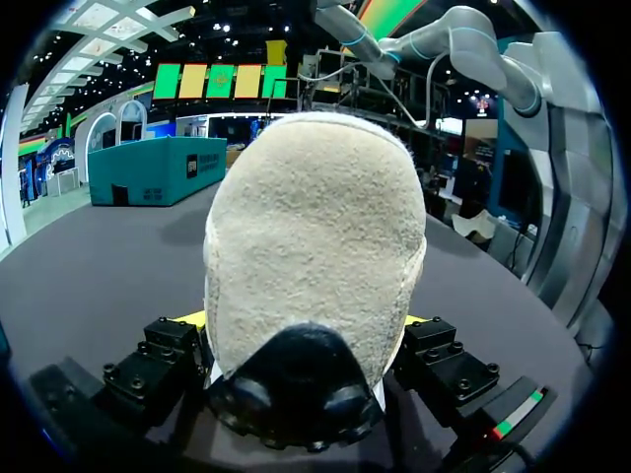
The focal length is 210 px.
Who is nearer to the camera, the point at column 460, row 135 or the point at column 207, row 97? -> Comparing the point at column 460, row 135 and the point at column 207, row 97, the smaller distance from the camera belongs to the point at column 460, row 135.
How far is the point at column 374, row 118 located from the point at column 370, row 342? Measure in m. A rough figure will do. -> Taking depth into account, the point at column 374, row 118 and the point at column 370, row 342 are 2.5 m apart.
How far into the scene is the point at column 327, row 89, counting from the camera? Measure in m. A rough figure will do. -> The picture puts the point at column 327, row 89 at a depth of 2.1 m.
